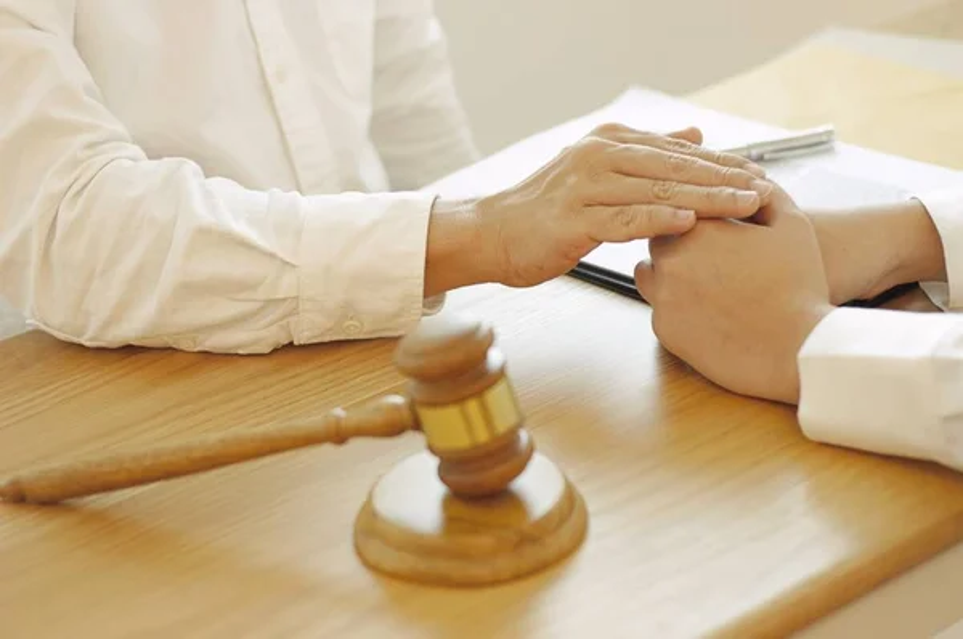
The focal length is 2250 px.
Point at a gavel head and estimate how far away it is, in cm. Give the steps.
Location: (464, 403)
Endpoints: (432, 317), (496, 493)
Size in pixels = sqrt((496 - 432)^2 + (493 - 317)^2) = 187 px
Physical size: about 8.0 cm
Distance = focal length * physical size / size in pixels = 2250 * 8.0 / 187 = 96.3 cm
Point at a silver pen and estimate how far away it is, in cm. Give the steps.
Location: (788, 145)
Endpoints: (726, 151), (835, 137)
Size in pixels = sqrt((835 - 726)^2 + (151 - 137)^2) = 110 px
Physical size: about 6.5 cm
Distance = focal length * physical size / size in pixels = 2250 * 6.5 / 110 = 133.0 cm
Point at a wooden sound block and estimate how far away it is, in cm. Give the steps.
Location: (467, 525)
Endpoints: (355, 530), (586, 520)
Size in pixels = sqrt((586 - 355)^2 + (530 - 520)^2) = 231 px
Physical size: about 10.0 cm
Distance = focal length * physical size / size in pixels = 2250 * 10.0 / 231 = 97.4 cm
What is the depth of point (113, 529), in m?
1.050
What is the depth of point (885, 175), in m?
1.273
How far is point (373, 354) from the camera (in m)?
1.181
